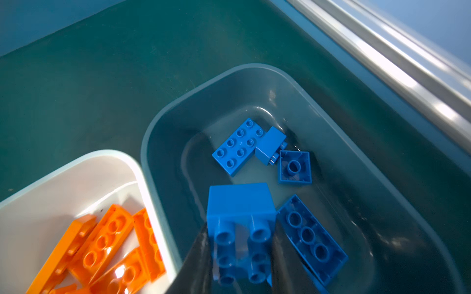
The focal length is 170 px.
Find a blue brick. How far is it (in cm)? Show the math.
Position in the image: (234, 152)
Opposite edges: (221, 166), (260, 127)
Size in pixels = sqrt((260 - 221)^2 + (166 - 127)^2) = 55 px
Physical size: about 6.2 cm
Distance = focal length * physical size / size in pixels = 170 * 6.2 / 55 = 19.2 cm
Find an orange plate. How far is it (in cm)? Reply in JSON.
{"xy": [53, 273], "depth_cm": 15.7}
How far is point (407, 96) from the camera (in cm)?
16.0
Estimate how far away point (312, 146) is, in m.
0.182
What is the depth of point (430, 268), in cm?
11.5
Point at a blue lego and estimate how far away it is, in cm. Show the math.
Position in the image: (241, 214)
Opposite edges: (209, 236), (272, 232)
Size in pixels = sqrt((272 - 209)^2 + (236 - 232)^2) = 63 px
Physical size: about 2.8 cm
Distance = focal length * physical size / size in pixels = 170 * 2.8 / 63 = 7.6 cm
